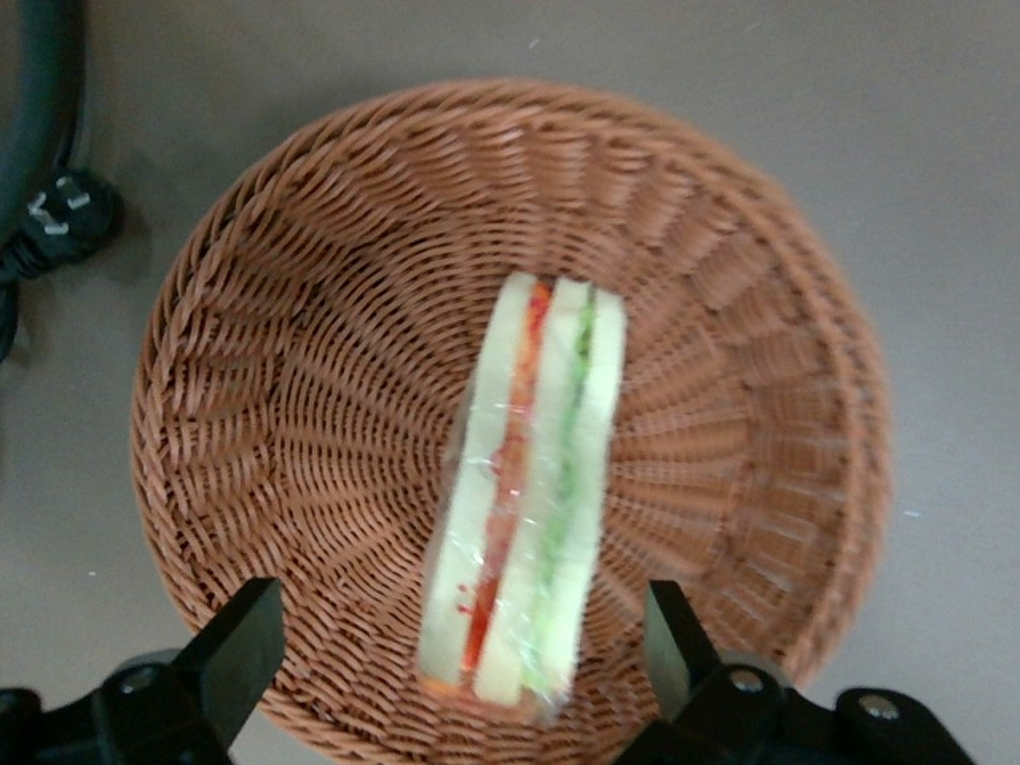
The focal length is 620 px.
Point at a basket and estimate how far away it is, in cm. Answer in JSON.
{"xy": [286, 319], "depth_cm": 26.9}
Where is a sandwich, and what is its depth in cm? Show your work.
Location: (528, 512)
Edges: (485, 701), (566, 279)
Apparent size = sqrt((566 - 485)**2 + (701 - 279)**2) = 430 px
Physical size ~ 14.8 cm
Distance from the camera = focal length * physical size / apparent size = 620 * 14.8 / 430 = 21.3 cm
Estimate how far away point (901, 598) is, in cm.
29.1
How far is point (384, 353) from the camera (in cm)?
27.8
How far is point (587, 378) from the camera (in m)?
0.216
